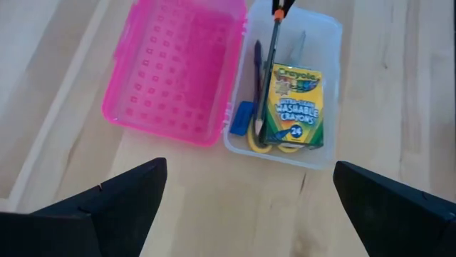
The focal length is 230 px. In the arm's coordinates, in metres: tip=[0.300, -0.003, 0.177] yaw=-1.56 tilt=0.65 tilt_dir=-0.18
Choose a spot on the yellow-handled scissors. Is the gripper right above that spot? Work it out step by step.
Yellow-handled scissors: at (261, 149)
Going straight down, the gripper lands at: (217, 188)
Error right in the image ≈ 0.055 m
Error up in the image ≈ 0.047 m
Image right, in the arm's axes = (cos(yaw), sin(yaw)) = (cos(-1.56), sin(-1.56)) = (0.011, -1.000)
Image up, in the arm's axes = (-sin(yaw), cos(yaw)) = (1.000, 0.011)
Move = error right × image right + error up × image up = 0.055 × (0.011, -1.000) + 0.047 × (1.000, 0.011) = (0.048, -0.054) m
New position = tip + move = (0.300, -0.003) + (0.048, -0.054) = (0.348, -0.057) m
Length of the move = √(0.048² + (-0.054)²) = 0.072 m
Lined up (within 0.02 m)? 0.072 ≥ 0.02, so no
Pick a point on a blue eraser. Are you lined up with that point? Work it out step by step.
Blue eraser: at (242, 118)
Going straight down, the gripper lands at: (217, 188)
Error right in the image ≈ 0.030 m
Error up in the image ≈ 0.088 m
Image right, in the arm's axes = (cos(yaw), sin(yaw)) = (cos(-1.56), sin(-1.56)) = (0.011, -1.000)
Image up, in the arm's axes = (-sin(yaw), cos(yaw)) = (1.000, 0.011)
Move = error right × image right + error up × image up = 0.030 × (0.011, -1.000) + 0.088 × (1.000, 0.011) = (0.088, -0.029) m
New position = tip + move = (0.300, -0.003) + (0.088, -0.029) = (0.388, -0.032) m
Length of the move = √(0.088² + (-0.029)²) = 0.093 m
Lined up (within 0.02 m)? 0.093 ≥ 0.02, so no
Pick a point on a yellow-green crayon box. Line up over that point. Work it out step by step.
Yellow-green crayon box: at (293, 106)
Going straight down, the gripper lands at: (217, 188)
Error right in the image ≈ 0.088 m
Error up in the image ≈ 0.094 m
Image right, in the arm's axes = (cos(yaw), sin(yaw)) = (cos(-1.56), sin(-1.56)) = (0.011, -1.000)
Image up, in the arm's axes = (-sin(yaw), cos(yaw)) = (1.000, 0.011)
Move = error right × image right + error up × image up = 0.088 × (0.011, -1.000) + 0.094 × (1.000, 0.011) = (0.095, -0.087) m
New position = tip + move = (0.300, -0.003) + (0.095, -0.087) = (0.395, -0.090) m
Length of the move = √(0.095² + (-0.087)²) = 0.129 m
Lined up already (within 0.02 m)? 0.129 ≥ 0.02, so no
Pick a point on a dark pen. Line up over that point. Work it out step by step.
Dark pen: at (256, 58)
Going straight down, the gripper lands at: (217, 188)
Error right in the image ≈ 0.052 m
Error up in the image ≈ 0.175 m
Image right, in the arm's axes = (cos(yaw), sin(yaw)) = (cos(-1.56), sin(-1.56)) = (0.011, -1.000)
Image up, in the arm's axes = (-sin(yaw), cos(yaw)) = (1.000, 0.011)
Move = error right × image right + error up × image up = 0.052 × (0.011, -1.000) + 0.175 × (1.000, 0.011) = (0.176, -0.050) m
New position = tip + move = (0.300, -0.003) + (0.176, -0.050) = (0.476, -0.053) m
Length of the move = √(0.176² + (-0.050)²) = 0.183 m
Lined up already (within 0.02 m)? 0.183 ≥ 0.02, so no
